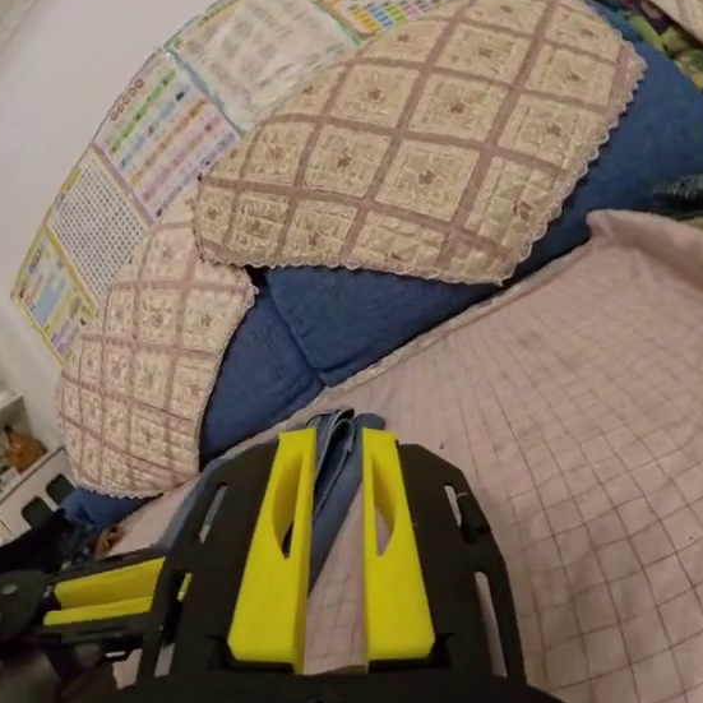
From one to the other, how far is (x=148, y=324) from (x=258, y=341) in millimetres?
324

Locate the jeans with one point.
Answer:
(334, 442)

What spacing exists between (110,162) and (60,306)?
0.703 metres

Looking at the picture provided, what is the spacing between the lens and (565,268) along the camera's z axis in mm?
482

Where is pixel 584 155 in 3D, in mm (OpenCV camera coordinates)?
(354, -326, 462)

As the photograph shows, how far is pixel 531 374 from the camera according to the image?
31.0 centimetres

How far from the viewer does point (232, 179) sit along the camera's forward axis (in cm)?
75.7

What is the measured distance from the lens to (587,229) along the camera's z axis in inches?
19.72

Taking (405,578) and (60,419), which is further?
(60,419)

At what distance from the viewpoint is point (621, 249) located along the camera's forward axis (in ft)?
1.253

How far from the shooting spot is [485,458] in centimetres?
25.0

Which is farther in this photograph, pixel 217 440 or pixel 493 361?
pixel 217 440

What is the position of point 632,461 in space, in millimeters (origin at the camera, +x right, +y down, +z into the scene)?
(164, 54, 164)

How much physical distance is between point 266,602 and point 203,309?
79.3 cm

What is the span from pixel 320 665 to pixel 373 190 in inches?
25.19

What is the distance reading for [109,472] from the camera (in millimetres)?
882

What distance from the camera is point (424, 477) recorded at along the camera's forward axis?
0.300 ft

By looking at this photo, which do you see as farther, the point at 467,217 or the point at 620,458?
the point at 467,217
